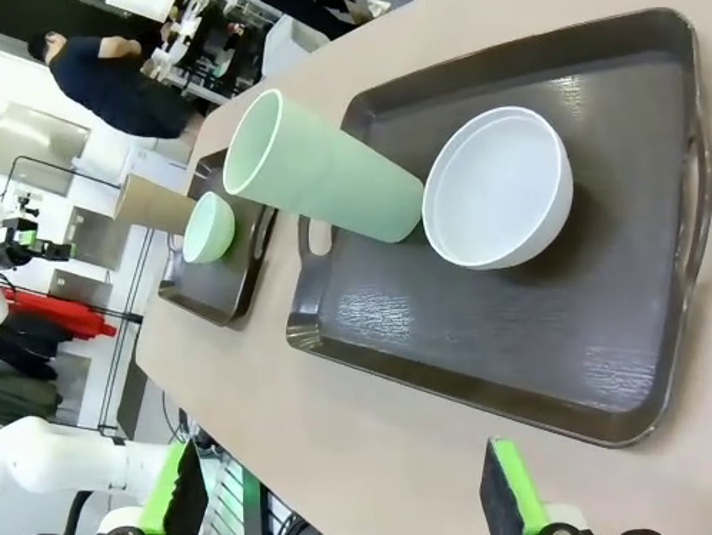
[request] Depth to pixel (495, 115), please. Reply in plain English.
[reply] The distance from the camera to pixel (495, 115) comes out to 35.1 centimetres.
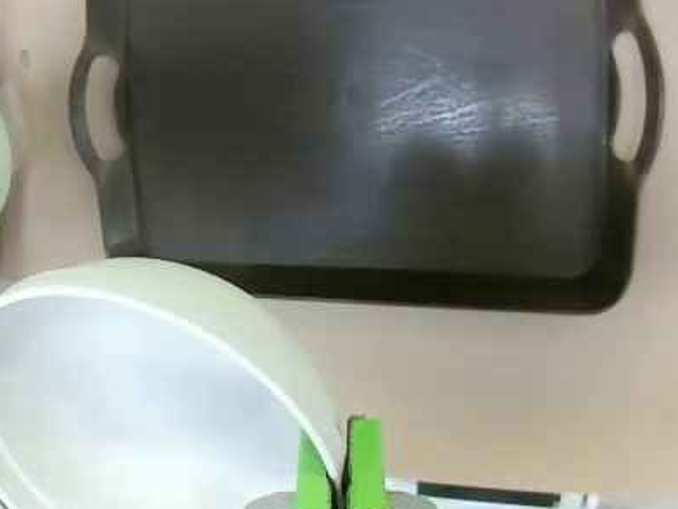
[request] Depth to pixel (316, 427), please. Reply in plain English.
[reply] The distance from the camera to pixel (316, 427) comes out to 12.2 centimetres.
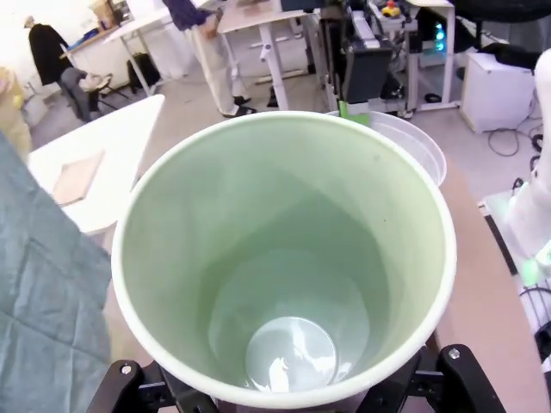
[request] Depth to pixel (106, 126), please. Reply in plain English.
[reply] The distance from the camera to pixel (106, 126) comes out to 99.6 centimetres.
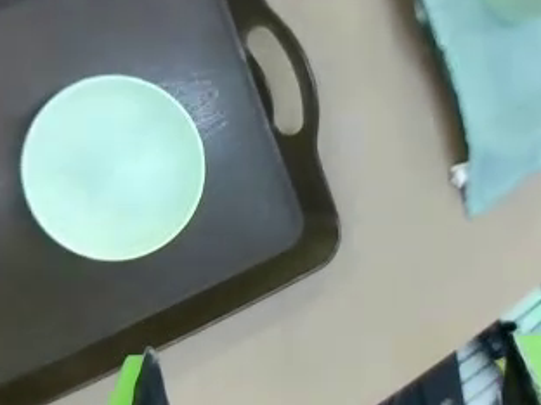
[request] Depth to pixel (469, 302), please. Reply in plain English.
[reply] The distance from the camera to pixel (469, 302) comes out to 56.7 centimetres.
